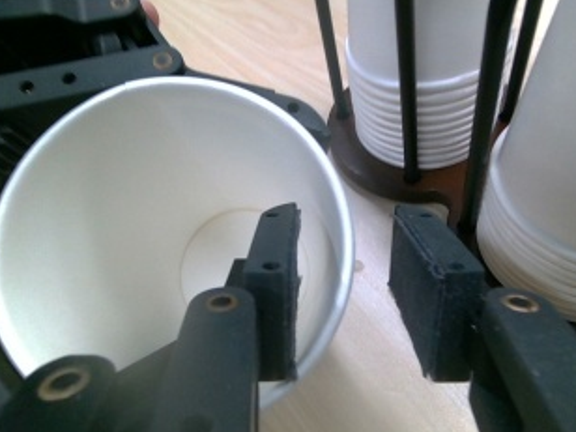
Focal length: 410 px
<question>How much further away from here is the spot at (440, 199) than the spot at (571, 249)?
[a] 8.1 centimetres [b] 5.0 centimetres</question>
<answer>[a] 8.1 centimetres</answer>
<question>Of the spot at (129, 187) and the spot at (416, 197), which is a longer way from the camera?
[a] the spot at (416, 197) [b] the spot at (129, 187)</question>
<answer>[a] the spot at (416, 197)</answer>
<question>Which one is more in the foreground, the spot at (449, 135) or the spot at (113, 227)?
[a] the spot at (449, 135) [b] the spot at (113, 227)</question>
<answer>[b] the spot at (113, 227)</answer>
